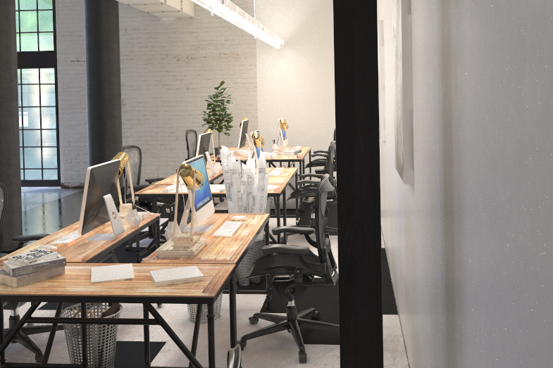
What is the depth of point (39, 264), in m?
3.135
